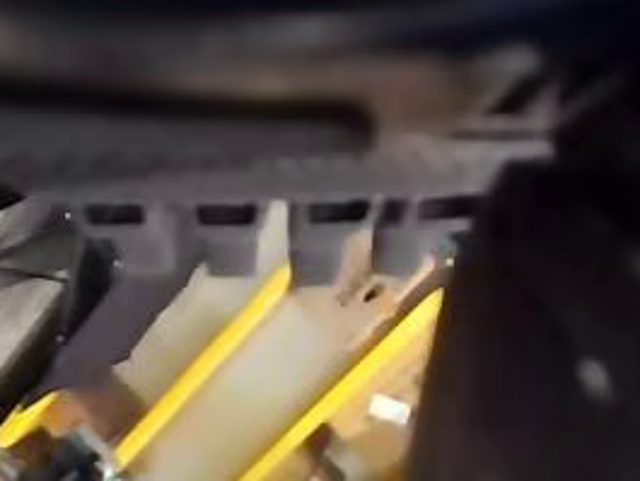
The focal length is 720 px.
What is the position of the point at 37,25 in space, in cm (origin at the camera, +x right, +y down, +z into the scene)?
(-1.9, -1.4, 4.9)

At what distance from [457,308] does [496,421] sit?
0.01m

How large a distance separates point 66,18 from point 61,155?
0.02 metres

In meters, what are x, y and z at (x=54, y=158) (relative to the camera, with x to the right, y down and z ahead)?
(-0.023, -0.007, 0.063)

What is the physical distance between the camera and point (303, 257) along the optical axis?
0.369ft

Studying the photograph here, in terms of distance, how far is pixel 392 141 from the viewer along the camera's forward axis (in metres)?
0.06

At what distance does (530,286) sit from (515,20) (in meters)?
0.02

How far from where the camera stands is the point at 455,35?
0.05 m

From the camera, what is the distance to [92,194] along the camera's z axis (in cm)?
7.6

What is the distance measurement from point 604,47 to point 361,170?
2.4cm

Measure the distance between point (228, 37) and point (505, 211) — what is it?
0.03 metres

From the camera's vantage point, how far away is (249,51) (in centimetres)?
5.0

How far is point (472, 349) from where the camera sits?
6.0 centimetres

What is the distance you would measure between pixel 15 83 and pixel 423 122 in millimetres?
30

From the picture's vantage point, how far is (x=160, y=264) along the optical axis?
0.11 metres

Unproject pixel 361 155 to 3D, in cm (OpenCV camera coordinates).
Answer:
(0.3, -0.7, 6.4)

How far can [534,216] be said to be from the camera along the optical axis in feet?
0.18

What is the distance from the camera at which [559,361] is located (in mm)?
53
